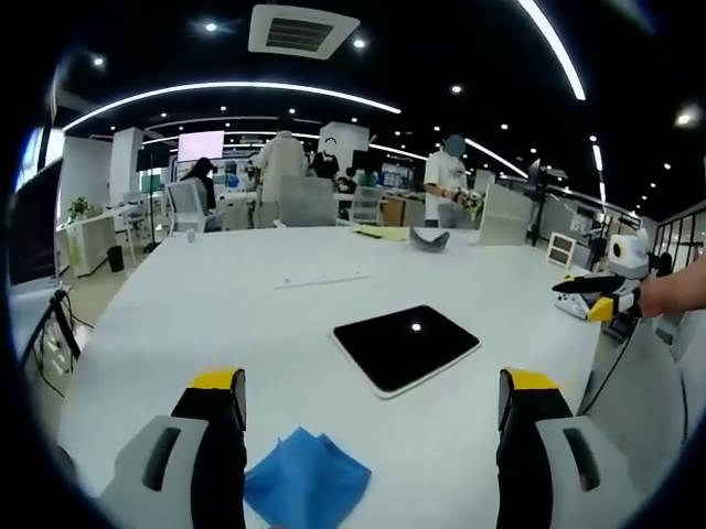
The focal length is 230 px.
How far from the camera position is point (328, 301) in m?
0.476

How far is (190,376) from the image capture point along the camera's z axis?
0.743ft

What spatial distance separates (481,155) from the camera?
5.427 metres

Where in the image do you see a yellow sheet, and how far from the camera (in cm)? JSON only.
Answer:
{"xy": [383, 233], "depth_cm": 112.9}

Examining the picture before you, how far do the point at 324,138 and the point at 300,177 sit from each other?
460.1 centimetres

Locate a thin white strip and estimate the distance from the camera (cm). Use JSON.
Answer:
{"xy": [321, 279], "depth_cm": 57.3}

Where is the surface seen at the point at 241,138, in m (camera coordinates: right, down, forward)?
(-3.498, -3.709, 5.091)

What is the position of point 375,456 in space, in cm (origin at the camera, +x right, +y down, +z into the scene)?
(1.0, 19.1, 18.4)

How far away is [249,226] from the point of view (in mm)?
2376

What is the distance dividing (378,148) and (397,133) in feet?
2.220

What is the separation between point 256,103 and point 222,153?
107.74 inches

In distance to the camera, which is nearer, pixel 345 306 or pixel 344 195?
pixel 345 306

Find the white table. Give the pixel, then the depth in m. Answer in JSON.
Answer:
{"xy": [221, 309], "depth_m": 0.387}

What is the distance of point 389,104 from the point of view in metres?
3.335

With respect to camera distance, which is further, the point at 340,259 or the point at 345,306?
the point at 340,259

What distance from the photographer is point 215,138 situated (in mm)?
1981

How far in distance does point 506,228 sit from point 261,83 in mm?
3610

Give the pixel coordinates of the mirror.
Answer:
[406, 345]

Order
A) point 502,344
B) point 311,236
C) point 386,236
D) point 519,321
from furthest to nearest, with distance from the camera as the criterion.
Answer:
1. point 386,236
2. point 311,236
3. point 519,321
4. point 502,344

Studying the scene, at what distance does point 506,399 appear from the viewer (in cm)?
7.5

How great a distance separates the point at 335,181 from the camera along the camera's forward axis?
423.9 cm

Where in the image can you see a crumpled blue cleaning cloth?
(307, 482)
